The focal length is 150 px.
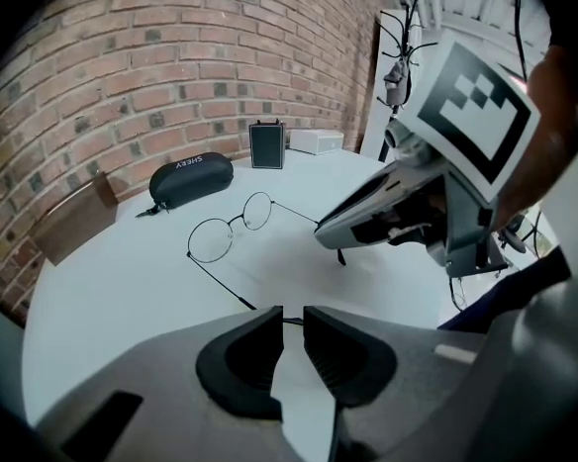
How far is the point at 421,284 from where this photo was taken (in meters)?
0.150

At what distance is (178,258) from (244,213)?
0.121m

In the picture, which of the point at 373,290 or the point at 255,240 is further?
the point at 255,240

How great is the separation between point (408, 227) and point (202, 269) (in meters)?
0.205

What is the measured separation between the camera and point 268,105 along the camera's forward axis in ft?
1.505

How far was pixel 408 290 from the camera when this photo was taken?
0.476 ft

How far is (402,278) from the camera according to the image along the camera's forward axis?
0.158m

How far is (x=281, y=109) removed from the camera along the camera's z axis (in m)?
0.503

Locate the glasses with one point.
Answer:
(213, 240)

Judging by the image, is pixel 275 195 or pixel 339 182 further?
pixel 339 182

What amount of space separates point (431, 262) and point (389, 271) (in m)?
0.090

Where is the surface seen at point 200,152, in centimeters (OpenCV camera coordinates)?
(-26.9, -23.8, 39.0)

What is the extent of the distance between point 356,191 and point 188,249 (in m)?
0.221

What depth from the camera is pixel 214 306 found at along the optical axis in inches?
5.10

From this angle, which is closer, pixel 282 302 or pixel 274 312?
pixel 274 312

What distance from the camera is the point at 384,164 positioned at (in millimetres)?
570

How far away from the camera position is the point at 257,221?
22.9 cm

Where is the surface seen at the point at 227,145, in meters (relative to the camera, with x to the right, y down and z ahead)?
(-0.206, -0.283, 0.441)
